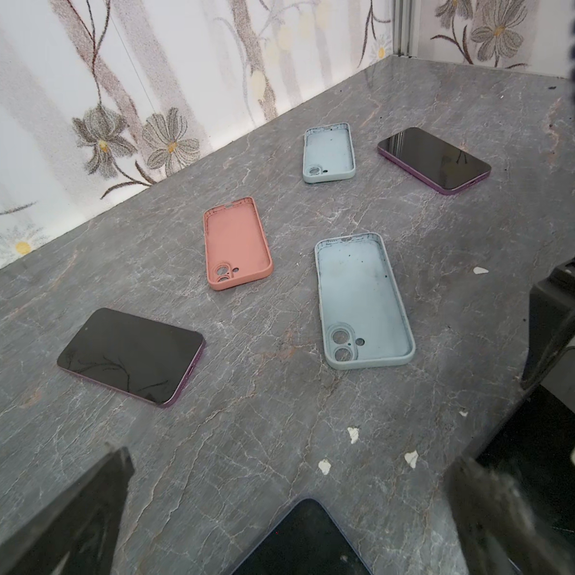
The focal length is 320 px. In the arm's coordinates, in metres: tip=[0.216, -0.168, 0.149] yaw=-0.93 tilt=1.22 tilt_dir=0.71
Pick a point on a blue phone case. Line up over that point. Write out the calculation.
Blue phone case: at (364, 303)
Going straight down, the gripper lands at: (328, 538)
Error right in the picture ≈ 0.051 m
Error up in the picture ≈ 0.168 m
Picture right, in the arm's axes = (cos(yaw), sin(yaw)) = (cos(-0.93), sin(-0.93)) = (0.598, -0.802)
Picture up, in the arm's axes = (-sin(yaw), cos(yaw)) = (0.802, 0.598)
Move = error right * picture right + error up * picture up = 0.051 * (0.598, -0.802) + 0.168 * (0.802, 0.598) = (0.165, 0.060) m
Goal = tip + move = (0.216, -0.168) + (0.165, 0.060) = (0.381, -0.108) m
Distance to move = sqrt(0.165^2 + 0.060^2) = 0.176 m
Lined up before the move (within 0.02 m)? 0.176 >= 0.02, so no
